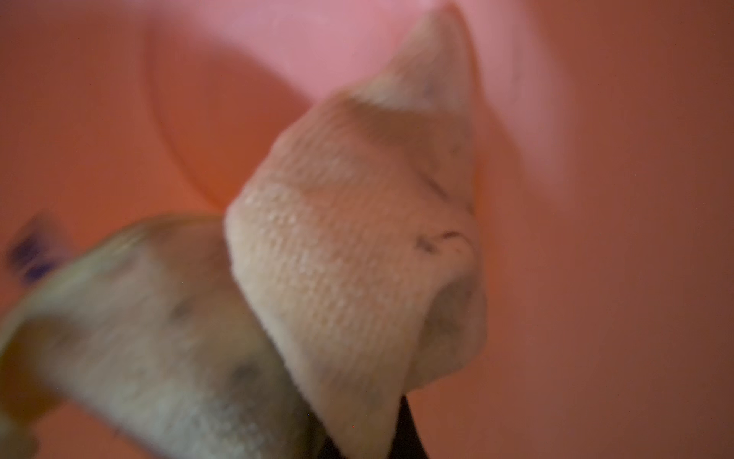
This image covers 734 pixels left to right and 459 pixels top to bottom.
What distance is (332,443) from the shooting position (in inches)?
2.46

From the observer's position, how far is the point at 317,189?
65 millimetres

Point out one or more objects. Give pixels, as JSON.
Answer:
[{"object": "cloth", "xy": [350, 246]}]

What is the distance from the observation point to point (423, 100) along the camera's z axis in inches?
3.06
